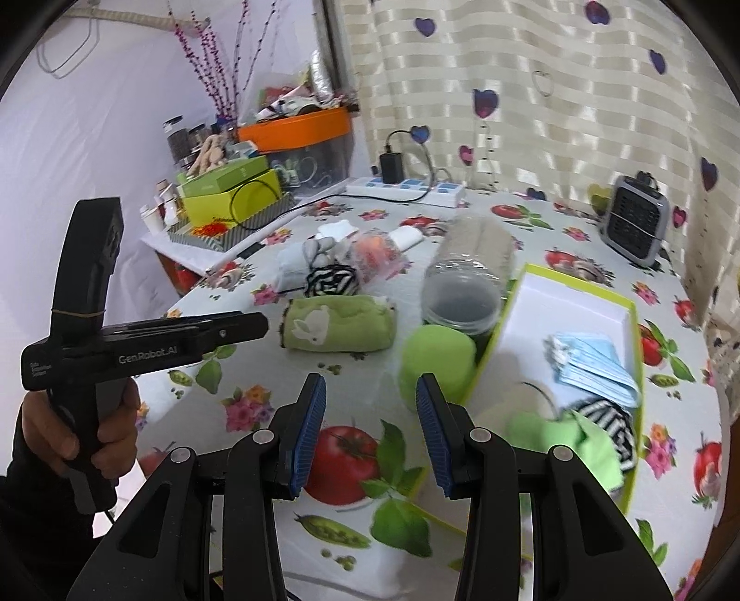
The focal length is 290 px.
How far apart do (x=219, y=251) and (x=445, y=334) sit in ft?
1.615

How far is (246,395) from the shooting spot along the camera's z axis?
0.821 feet

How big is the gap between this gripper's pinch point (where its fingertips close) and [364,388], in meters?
0.118

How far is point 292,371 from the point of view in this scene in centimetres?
26.6

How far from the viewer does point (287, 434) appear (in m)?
0.079

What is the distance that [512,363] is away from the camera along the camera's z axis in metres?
0.231

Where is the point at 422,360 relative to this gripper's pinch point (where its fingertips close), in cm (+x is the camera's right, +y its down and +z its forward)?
(3.5, -0.3, 5.5)

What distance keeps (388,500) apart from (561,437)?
0.402 feet

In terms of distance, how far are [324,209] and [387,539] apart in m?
0.569

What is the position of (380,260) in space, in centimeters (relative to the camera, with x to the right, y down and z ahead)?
(1.5, -6.2, 34.6)

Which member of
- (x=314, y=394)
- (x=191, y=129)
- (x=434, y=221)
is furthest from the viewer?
(x=191, y=129)

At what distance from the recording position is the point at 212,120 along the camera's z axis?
857 mm

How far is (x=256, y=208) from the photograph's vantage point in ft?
1.869

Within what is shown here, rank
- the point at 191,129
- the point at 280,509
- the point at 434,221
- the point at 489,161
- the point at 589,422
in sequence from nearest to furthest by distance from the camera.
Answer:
the point at 589,422 → the point at 280,509 → the point at 434,221 → the point at 489,161 → the point at 191,129

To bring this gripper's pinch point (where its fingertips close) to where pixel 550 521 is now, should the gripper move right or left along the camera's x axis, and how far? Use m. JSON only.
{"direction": "right", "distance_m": 0.045}

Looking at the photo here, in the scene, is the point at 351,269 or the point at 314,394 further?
the point at 351,269

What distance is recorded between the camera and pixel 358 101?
0.562 metres

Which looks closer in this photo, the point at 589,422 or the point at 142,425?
the point at 589,422

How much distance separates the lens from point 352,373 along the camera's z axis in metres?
0.256

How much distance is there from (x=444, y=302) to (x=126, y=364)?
0.220 m

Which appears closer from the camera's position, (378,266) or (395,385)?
(395,385)

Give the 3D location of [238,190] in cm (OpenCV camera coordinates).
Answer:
(-26.9, -24.9, 50.8)

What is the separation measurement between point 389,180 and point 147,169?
3.024 feet

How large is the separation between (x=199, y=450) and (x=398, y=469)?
0.590ft

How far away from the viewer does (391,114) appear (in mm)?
556

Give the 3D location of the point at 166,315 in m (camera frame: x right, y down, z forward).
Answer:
(-0.322, 0.009, 0.373)

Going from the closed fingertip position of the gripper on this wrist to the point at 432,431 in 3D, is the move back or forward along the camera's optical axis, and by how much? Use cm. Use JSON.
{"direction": "back", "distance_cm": 3.8}
